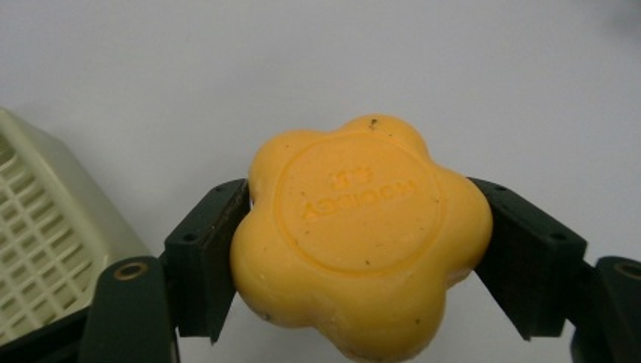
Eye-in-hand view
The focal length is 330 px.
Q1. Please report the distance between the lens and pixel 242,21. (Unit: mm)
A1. 214

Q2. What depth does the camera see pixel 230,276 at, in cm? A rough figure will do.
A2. 8

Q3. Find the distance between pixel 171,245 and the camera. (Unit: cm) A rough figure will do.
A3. 7

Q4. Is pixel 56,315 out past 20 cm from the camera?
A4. no

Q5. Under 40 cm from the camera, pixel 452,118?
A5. yes

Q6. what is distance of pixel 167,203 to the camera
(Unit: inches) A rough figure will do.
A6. 7

